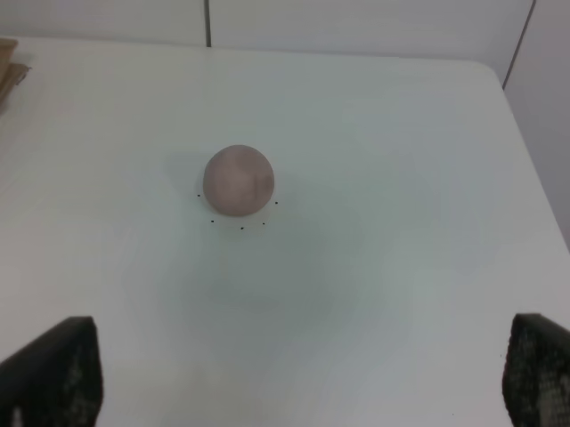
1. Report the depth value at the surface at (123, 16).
68.0 cm
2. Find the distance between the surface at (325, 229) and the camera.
50.2 cm
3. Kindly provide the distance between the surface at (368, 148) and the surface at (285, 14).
21.3 cm
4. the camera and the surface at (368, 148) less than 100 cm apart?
Yes
